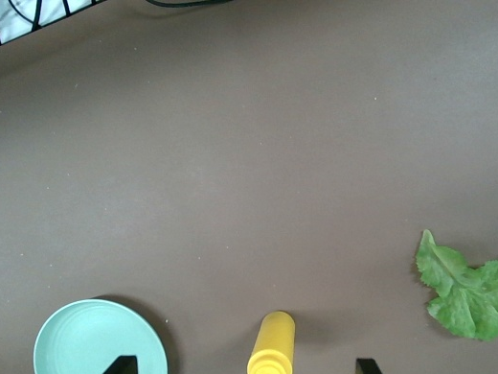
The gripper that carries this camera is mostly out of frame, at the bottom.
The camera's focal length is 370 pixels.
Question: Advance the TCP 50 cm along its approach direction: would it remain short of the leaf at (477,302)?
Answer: no

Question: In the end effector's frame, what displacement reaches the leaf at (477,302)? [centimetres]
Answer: right by 28.2 cm, down by 7.1 cm, forward by 31.4 cm

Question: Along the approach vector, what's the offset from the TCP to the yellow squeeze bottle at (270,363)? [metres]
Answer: 0.202 m

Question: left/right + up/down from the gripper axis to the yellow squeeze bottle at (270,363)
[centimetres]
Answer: right by 0.9 cm, down by 9.8 cm

